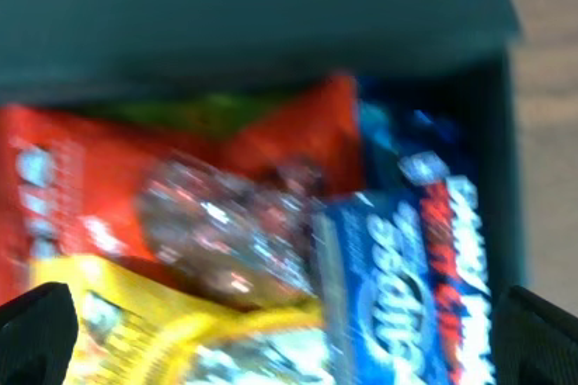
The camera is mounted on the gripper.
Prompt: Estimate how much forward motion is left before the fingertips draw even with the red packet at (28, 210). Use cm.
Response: Something like 7.0cm.

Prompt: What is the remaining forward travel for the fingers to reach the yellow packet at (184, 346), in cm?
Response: 4.5cm in the pointing direction.

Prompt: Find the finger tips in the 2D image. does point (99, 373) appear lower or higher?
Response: Point (99, 373) is lower in the 2D image.

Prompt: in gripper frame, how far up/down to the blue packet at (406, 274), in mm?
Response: Go 36mm down.

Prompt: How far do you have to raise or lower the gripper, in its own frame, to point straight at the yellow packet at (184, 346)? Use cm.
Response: Move 6.3cm down.

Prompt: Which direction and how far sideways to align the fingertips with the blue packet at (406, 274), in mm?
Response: Something like 45mm to the right.

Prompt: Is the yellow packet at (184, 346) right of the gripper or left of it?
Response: Looks like left.

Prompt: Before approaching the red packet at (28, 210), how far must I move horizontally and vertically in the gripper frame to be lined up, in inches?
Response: It's 3.6in to the left and 0.9in down.

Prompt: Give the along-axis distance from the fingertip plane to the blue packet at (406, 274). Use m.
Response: Something like 0.052m.

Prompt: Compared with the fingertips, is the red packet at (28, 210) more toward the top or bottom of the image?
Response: The red packet at (28, 210) is closer to the top edge than the fingertips.

